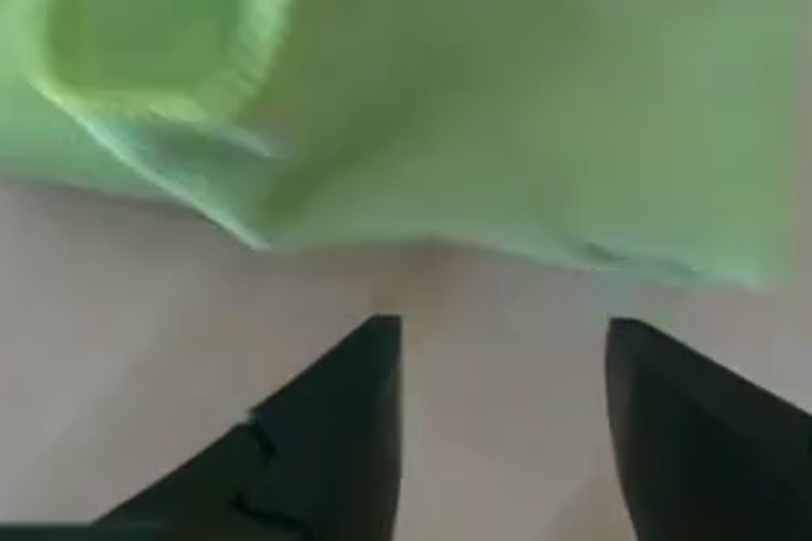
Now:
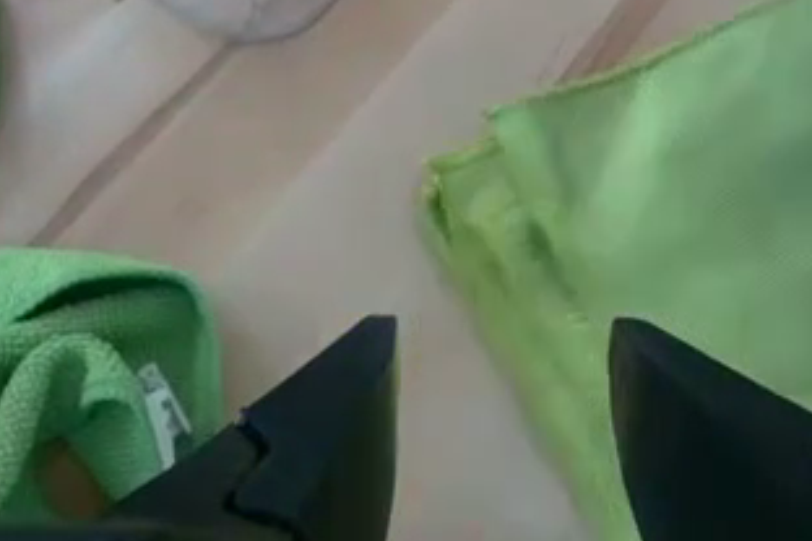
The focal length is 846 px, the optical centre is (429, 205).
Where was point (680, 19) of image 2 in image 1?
out of view
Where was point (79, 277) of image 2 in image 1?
out of view
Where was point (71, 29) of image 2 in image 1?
out of view
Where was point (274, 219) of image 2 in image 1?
out of view
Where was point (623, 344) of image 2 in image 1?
on the gripper
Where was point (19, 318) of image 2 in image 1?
out of view
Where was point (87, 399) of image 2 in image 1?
out of view
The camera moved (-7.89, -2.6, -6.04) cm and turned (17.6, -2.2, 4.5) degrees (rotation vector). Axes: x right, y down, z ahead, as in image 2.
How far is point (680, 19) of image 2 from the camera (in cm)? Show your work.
In image 1: out of view, so can't triangulate
Depth by eye ≈ 28.0 cm
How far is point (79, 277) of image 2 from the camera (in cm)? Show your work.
In image 1: out of view, so can't triangulate
Depth by eye ≈ 21.3 cm
